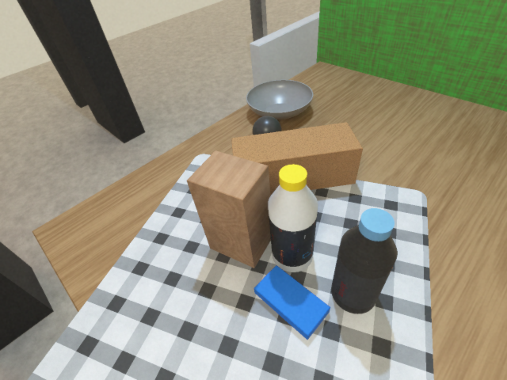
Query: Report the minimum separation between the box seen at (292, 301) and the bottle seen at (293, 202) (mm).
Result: 6 millimeters
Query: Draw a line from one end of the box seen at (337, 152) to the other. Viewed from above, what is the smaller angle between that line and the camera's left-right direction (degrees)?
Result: 6°
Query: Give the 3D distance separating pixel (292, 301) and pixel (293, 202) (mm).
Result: 132 millimeters
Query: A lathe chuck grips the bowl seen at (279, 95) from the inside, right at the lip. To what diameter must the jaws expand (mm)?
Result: 149 millimeters
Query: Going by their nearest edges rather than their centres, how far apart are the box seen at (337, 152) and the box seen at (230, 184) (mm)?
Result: 45 millimeters
